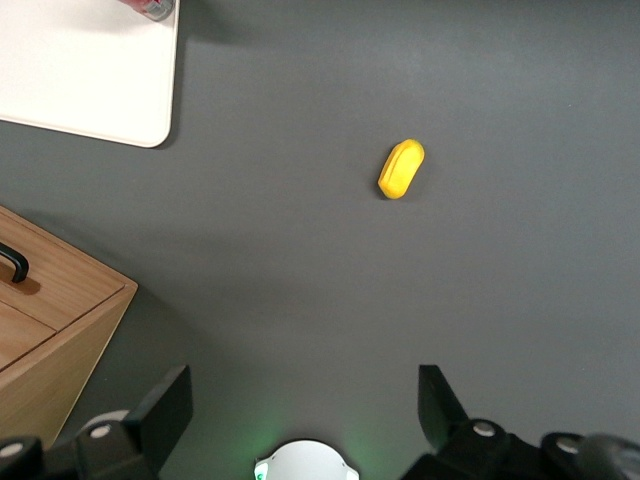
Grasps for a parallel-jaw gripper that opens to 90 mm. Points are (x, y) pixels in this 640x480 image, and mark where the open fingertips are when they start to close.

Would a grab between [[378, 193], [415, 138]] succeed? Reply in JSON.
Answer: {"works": true}

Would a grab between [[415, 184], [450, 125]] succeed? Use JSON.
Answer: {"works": false, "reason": "slips"}

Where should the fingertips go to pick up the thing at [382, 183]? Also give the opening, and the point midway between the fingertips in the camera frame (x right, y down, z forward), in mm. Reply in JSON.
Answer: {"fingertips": [[379, 157], [416, 176]], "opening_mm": 58, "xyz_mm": [101, -101, 533]}

